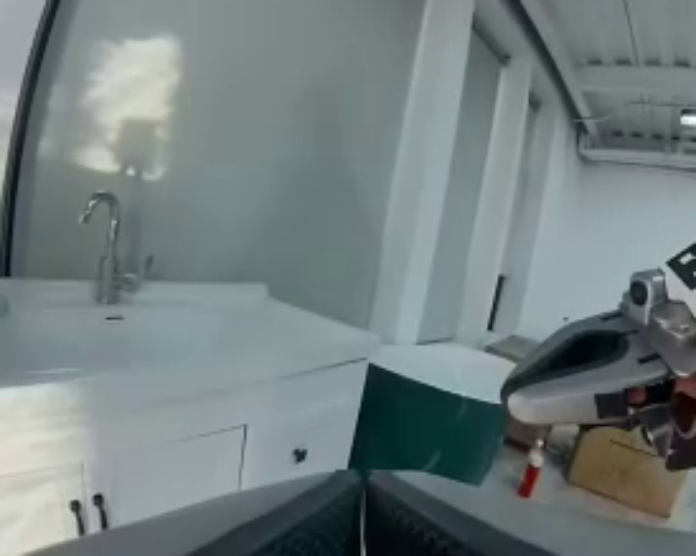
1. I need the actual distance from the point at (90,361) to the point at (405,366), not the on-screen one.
0.840 m
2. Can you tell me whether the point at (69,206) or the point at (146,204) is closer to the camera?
the point at (69,206)
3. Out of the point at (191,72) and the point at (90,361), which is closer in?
the point at (90,361)
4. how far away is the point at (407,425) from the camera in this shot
1.097 m
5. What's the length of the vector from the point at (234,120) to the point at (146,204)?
0.404 m
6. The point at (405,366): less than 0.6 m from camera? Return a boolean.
false
